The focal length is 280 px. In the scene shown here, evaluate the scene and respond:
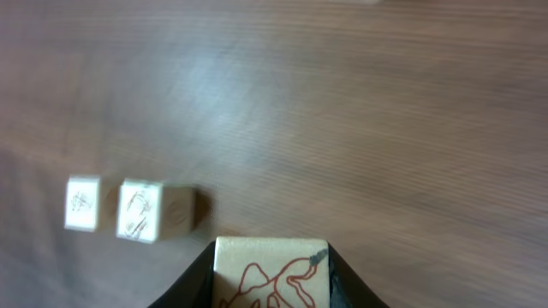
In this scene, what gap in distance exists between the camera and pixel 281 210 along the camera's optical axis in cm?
15.3

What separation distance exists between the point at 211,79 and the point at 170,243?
10.7 cm

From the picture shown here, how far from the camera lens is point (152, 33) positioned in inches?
7.63

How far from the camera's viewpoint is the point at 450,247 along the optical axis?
124mm

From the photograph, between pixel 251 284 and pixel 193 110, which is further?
pixel 193 110

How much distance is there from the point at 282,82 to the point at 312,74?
0.018m

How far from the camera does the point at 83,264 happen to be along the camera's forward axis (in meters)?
0.205

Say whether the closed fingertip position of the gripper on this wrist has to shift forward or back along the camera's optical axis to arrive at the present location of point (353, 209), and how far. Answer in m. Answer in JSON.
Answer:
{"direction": "forward", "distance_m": 0.045}

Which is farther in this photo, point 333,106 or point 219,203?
point 219,203

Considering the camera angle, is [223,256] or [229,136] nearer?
[223,256]

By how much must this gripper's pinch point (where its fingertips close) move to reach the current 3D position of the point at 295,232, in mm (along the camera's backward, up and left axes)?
(-54, -8, -13)

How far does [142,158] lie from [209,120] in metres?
0.058

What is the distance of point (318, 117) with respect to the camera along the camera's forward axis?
149 mm

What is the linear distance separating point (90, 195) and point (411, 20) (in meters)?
0.201

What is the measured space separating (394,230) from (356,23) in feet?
0.350

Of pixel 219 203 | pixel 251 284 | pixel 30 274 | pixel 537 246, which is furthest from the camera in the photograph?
pixel 30 274

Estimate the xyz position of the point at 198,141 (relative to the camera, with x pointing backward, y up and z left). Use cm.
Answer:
(-17.5, 0.7, 4.6)

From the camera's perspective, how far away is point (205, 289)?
2.68 inches

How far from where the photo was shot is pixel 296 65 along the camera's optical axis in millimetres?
155

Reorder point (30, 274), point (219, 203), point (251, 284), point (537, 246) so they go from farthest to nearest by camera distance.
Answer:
point (30, 274), point (219, 203), point (537, 246), point (251, 284)

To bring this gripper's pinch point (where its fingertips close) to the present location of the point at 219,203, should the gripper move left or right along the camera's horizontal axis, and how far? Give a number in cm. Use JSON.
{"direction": "left", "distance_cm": 3.1}

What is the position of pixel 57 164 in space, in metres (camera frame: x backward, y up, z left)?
(-0.222, -0.009, 0.172)

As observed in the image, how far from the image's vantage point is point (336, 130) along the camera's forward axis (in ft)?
0.475

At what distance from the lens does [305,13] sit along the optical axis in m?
0.155

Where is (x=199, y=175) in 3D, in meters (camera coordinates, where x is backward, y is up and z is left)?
(-0.173, -0.014, 0.045)

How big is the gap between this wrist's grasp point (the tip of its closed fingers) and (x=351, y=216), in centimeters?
6.1

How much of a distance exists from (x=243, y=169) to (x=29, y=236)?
0.205 meters
